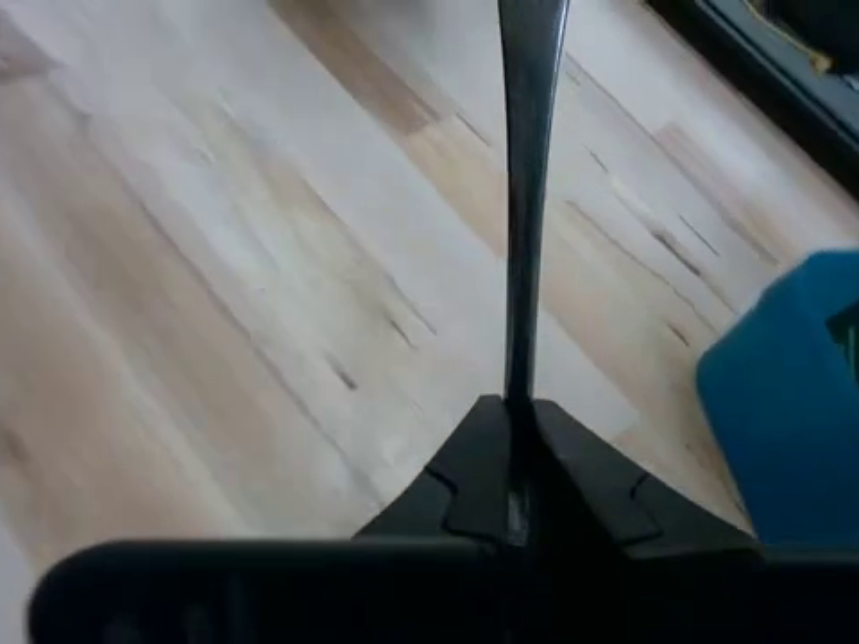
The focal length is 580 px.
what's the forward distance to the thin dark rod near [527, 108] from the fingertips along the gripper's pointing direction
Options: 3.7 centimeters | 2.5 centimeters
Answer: 2.5 centimeters
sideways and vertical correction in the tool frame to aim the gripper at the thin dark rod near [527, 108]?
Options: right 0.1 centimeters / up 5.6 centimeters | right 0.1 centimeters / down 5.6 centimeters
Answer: right 0.1 centimeters / up 5.6 centimeters
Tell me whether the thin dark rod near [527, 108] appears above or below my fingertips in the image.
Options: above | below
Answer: above
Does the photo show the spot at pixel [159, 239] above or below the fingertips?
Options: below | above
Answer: above
